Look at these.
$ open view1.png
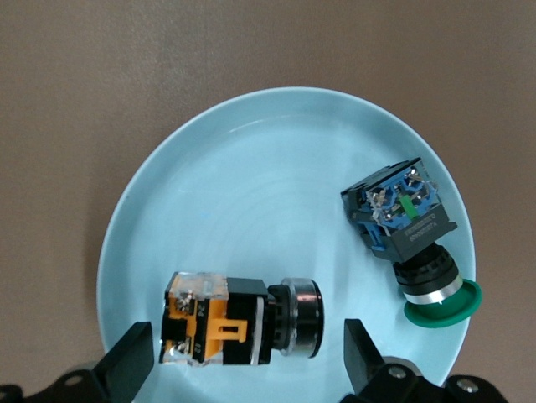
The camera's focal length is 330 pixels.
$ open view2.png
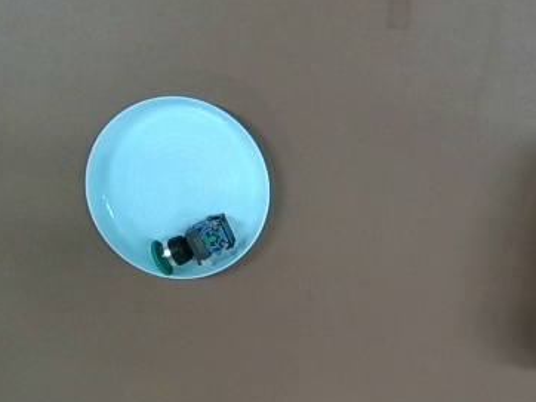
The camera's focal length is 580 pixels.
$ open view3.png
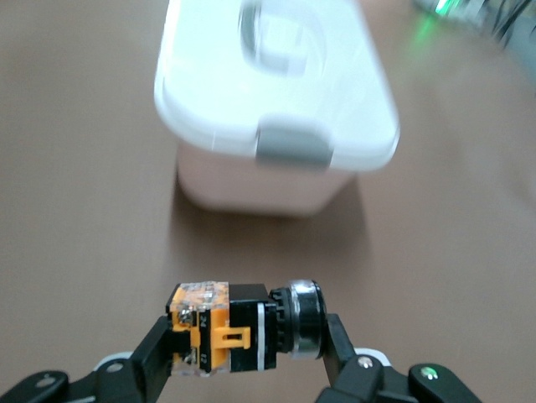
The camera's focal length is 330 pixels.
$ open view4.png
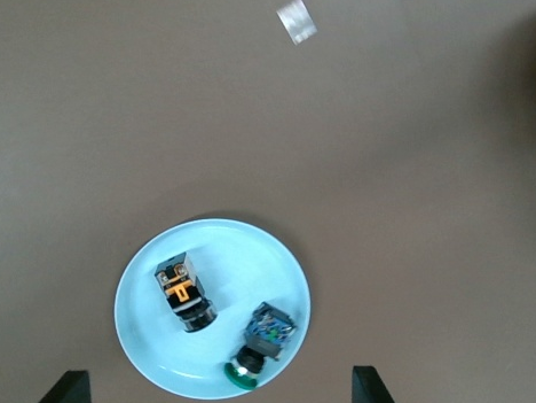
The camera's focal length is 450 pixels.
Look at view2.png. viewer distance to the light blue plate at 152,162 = 59.8cm
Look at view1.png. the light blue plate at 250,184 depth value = 16.2cm
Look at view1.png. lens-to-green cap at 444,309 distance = 16.0cm
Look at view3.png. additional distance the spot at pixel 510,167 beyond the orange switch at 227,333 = 47.8cm
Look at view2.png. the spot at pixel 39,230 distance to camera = 62.8cm
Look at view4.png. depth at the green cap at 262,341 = 41.6cm
